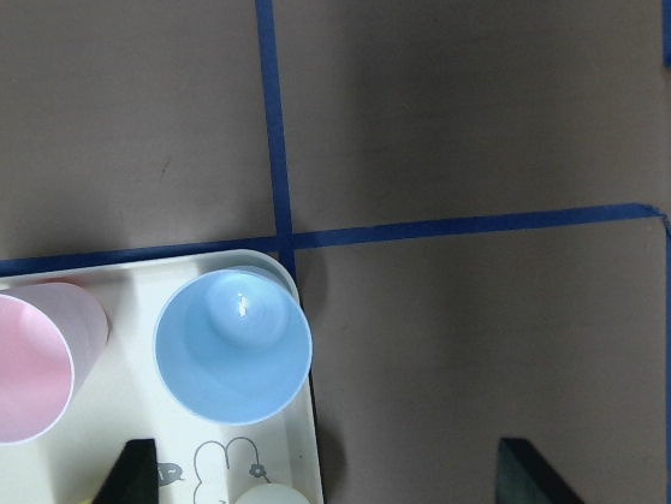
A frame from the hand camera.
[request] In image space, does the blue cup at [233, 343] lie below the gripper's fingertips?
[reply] No.
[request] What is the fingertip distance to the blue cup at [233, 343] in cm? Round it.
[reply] 17 cm.
